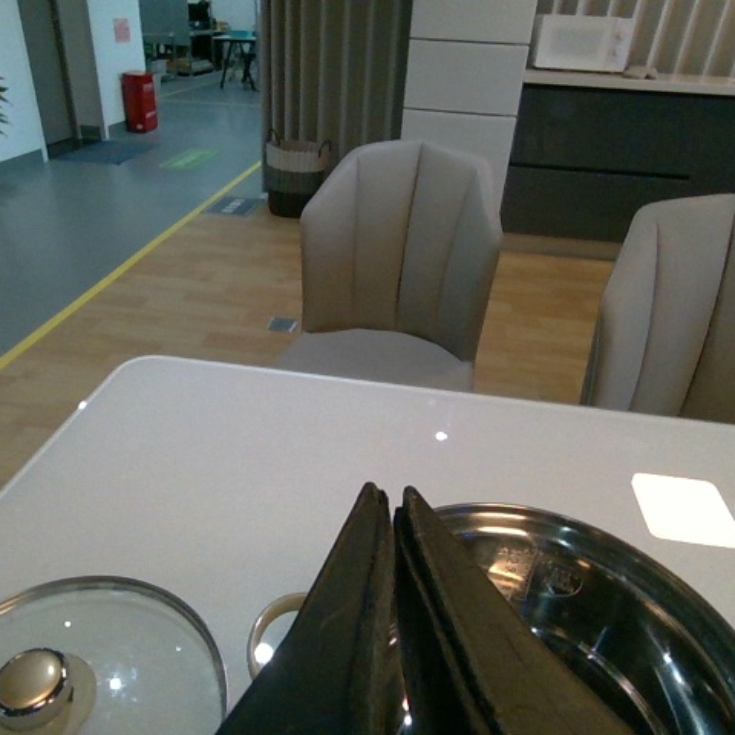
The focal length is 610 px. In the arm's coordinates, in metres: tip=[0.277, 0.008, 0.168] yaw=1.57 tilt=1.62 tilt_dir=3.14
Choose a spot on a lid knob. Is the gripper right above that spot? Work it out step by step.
Lid knob: pixel (31, 688)
Going straight down, the gripper lands: below the image
Error right in the image ≈ -0.180 m
Error up in the image ≈ 0.157 m
Image right, in the arm's axes = (cos(yaw), sin(yaw)) = (cos(1.57), sin(1.57)) = (0.001, 1.000)
Image up, in the arm's axes = (-sin(yaw), cos(yaw)) = (-1.000, 0.001)
Move = error right × image right + error up × image up = -0.180 × (0.001, 1.000) + 0.157 × (-1.000, 0.001) = (-0.157, -0.180) m
New position = tip + move = (0.277, 0.008) + (-0.157, -0.180) = (0.120, -0.172) m
Length of the move = √((-0.157)² + (-0.180)²) = 0.239 m
Lined up (within 0.02 m)? 0.239 ≥ 0.02, so no
